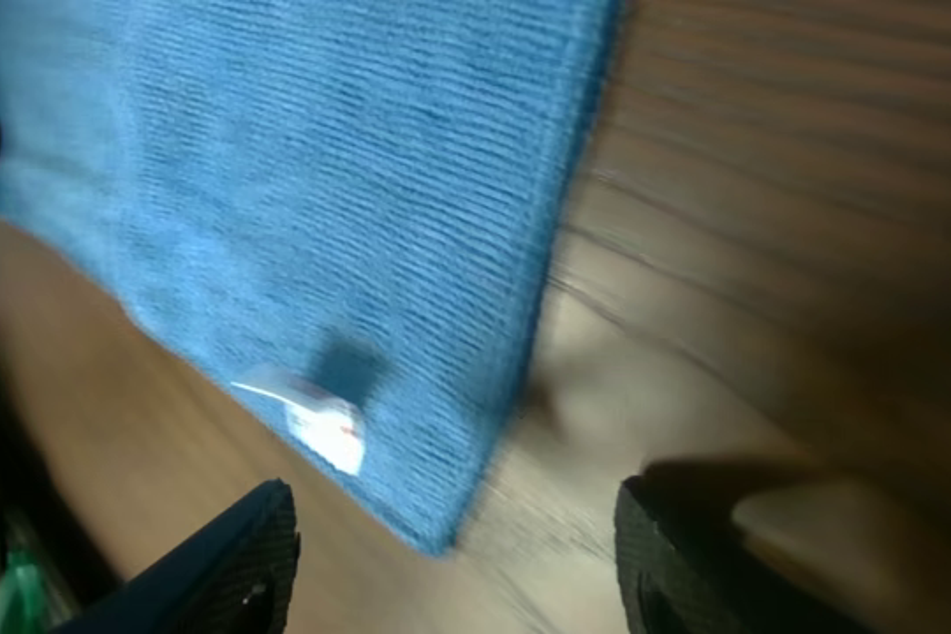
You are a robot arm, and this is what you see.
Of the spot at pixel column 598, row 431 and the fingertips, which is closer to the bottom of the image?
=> The fingertips are closer to the bottom edge than the spot at pixel column 598, row 431.
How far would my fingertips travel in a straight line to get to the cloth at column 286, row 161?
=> About 0.087 metres from the cloth at column 286, row 161.
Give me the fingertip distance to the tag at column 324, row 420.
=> About 0.049 metres.
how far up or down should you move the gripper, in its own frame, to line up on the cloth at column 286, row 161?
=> Move the gripper 0.049 metres up.
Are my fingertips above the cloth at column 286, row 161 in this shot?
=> No.
